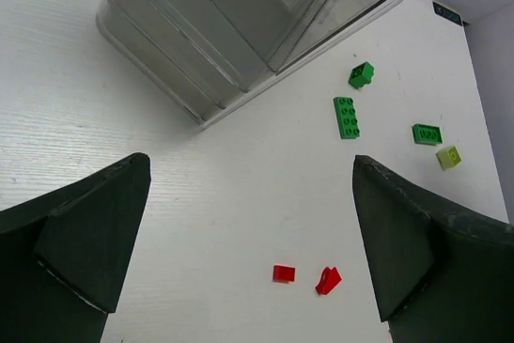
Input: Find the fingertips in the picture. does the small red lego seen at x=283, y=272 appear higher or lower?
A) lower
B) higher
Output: A)
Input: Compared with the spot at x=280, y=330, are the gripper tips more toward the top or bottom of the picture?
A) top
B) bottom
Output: A)
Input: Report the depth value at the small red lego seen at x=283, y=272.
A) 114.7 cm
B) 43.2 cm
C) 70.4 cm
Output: B)
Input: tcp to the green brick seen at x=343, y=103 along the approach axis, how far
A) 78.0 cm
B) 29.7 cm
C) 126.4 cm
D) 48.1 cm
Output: B)
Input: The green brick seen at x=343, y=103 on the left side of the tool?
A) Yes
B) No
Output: B)
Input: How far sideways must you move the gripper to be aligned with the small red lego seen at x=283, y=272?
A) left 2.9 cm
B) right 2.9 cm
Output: B)
